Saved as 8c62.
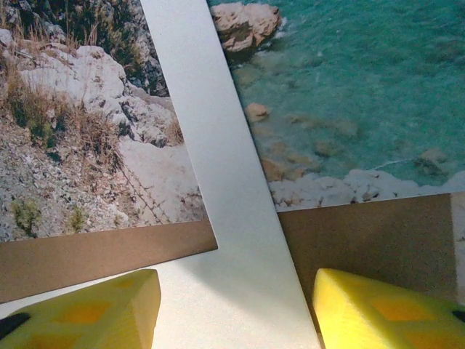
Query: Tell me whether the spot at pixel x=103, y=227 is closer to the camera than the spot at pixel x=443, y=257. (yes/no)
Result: No.
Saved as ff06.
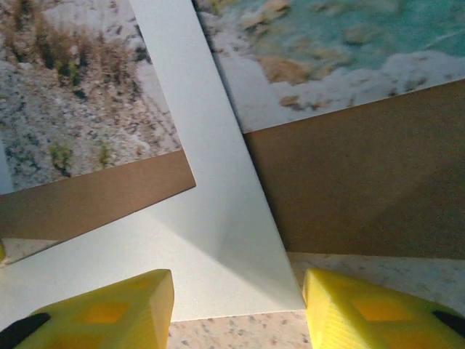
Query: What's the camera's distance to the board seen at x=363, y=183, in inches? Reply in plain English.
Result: The range from the camera to the board seen at x=363, y=183 is 3.2 in.
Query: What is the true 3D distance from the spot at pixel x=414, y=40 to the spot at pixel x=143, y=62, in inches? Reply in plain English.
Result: A straight line from the spot at pixel x=414, y=40 to the spot at pixel x=143, y=62 would be 3.6 in long.
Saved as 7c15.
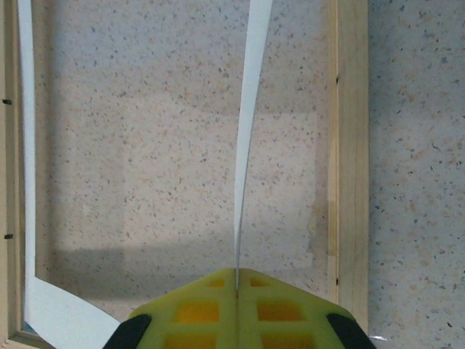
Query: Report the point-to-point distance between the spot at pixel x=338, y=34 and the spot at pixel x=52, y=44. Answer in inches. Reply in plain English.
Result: The spot at pixel x=338, y=34 and the spot at pixel x=52, y=44 sit about 11.0 in from each other.
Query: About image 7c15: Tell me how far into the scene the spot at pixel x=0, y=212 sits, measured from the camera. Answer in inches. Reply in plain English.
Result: The distance from the camera to the spot at pixel x=0, y=212 is 11.1 in.
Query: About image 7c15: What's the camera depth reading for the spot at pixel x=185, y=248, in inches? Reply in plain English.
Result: The distance from the camera to the spot at pixel x=185, y=248 is 9.4 in.
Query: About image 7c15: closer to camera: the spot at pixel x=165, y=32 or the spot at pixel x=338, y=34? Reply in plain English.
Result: Between the spot at pixel x=165, y=32 and the spot at pixel x=338, y=34, the one that comes first in depth is the spot at pixel x=338, y=34.
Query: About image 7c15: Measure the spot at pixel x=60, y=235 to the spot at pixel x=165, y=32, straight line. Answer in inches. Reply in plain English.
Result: Going straight from the spot at pixel x=60, y=235 to the spot at pixel x=165, y=32 covers 8.8 in.
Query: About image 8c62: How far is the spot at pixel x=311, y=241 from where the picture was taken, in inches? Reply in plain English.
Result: Seen from the camera, the spot at pixel x=311, y=241 lies at a depth of 3.7 in.
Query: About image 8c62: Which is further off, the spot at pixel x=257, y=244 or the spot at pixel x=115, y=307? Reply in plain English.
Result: Between the spot at pixel x=257, y=244 and the spot at pixel x=115, y=307, the one lying at greater depth is the spot at pixel x=257, y=244.
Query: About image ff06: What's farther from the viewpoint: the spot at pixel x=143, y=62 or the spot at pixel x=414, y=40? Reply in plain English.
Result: Seen from the camera, of the spot at pixel x=143, y=62 and the spot at pixel x=414, y=40 the further one is the spot at pixel x=143, y=62.
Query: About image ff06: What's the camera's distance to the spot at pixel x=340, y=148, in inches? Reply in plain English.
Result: The spot at pixel x=340, y=148 is at a depth of 3.2 in.
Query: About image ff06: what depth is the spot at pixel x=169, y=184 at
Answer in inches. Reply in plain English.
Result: The distance between the lens and the spot at pixel x=169, y=184 is 4.5 in.
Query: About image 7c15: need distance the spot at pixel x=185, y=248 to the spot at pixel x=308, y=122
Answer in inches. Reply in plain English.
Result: The distance of the spot at pixel x=185, y=248 from the spot at pixel x=308, y=122 is about 5.5 in.
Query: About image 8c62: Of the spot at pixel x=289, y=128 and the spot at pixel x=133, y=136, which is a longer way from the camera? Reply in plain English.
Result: Of the spot at pixel x=289, y=128 and the spot at pixel x=133, y=136, the camera is farther from the spot at pixel x=133, y=136.
